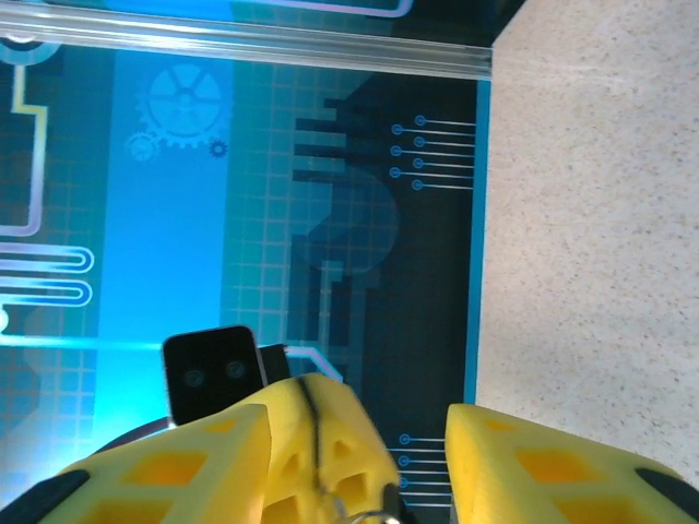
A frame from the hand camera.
Figure out whether the surface at <639, 42> or the surface at <580, 382> is nearer the camera. Return JSON.
Answer:
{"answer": "surface at <639, 42>"}
How far from the camera would you say the surface at <628, 111> is? (Unit: cm) Return JSON.
Answer:
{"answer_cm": 34.9}
Distance from the surface at <639, 42> to the surface at <628, 111>? (Unit: cm) Return JSON.
Answer:
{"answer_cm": 5.4}
